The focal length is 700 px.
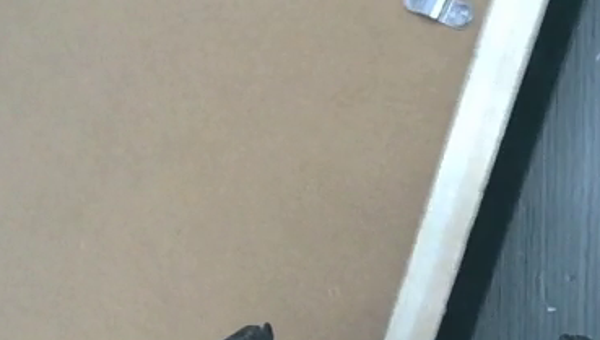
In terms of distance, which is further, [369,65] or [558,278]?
[558,278]

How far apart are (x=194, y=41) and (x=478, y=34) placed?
4.79 inches

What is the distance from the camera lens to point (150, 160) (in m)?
0.282

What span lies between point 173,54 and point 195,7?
1.9cm

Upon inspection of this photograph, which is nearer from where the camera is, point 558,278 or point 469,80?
point 469,80

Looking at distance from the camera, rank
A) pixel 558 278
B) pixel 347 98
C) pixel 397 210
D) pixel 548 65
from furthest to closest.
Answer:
pixel 558 278, pixel 347 98, pixel 397 210, pixel 548 65

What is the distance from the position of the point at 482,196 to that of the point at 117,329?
0.565 feet

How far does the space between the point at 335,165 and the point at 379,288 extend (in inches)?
1.64

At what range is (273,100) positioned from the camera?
0.791 feet

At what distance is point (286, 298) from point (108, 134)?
0.118m

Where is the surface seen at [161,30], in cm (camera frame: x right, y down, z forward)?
(-5.0, -5.2, 28.9)

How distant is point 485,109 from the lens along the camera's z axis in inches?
6.75

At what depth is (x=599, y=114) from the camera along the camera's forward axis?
0.848 feet

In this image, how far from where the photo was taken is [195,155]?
0.873ft

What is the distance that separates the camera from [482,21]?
18.9cm

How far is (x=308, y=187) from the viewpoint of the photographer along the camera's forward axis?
22.5 centimetres

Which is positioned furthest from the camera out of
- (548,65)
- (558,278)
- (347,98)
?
(558,278)

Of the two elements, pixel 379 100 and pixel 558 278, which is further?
pixel 558 278

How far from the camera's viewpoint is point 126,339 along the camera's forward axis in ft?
0.919

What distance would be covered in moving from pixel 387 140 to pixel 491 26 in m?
0.047

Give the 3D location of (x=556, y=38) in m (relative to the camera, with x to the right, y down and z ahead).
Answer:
(0.064, -0.033, 0.172)

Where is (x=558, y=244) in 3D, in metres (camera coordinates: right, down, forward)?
(0.099, 0.028, 0.258)

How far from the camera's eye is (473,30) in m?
0.190
